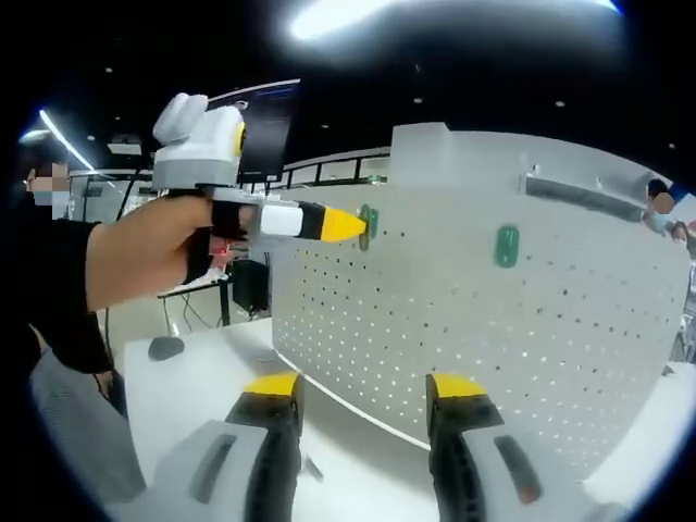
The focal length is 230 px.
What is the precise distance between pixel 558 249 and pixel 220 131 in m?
0.310

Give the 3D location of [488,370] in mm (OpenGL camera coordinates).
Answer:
(148, -121, -221)

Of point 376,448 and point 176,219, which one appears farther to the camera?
point 376,448

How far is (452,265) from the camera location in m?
0.247

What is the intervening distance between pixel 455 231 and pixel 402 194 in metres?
0.083

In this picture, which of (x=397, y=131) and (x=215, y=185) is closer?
(x=215, y=185)

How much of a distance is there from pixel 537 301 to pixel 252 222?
27.0 centimetres

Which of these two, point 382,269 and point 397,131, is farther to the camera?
point 397,131

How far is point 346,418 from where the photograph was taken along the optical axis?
1.088 ft

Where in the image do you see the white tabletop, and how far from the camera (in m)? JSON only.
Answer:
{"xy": [207, 381], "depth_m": 0.335}

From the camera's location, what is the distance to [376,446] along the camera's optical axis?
27.3 centimetres

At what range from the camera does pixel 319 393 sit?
0.389 m

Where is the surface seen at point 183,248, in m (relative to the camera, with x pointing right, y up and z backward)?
(-0.141, 0.015, -0.141)

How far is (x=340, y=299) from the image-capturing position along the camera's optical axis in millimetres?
354

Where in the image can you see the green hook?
[369, 223]

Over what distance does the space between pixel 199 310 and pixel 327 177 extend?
11.632 feet

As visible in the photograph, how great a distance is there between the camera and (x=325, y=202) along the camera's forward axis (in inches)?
14.33

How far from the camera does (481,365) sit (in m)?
0.227

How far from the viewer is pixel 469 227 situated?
0.233m
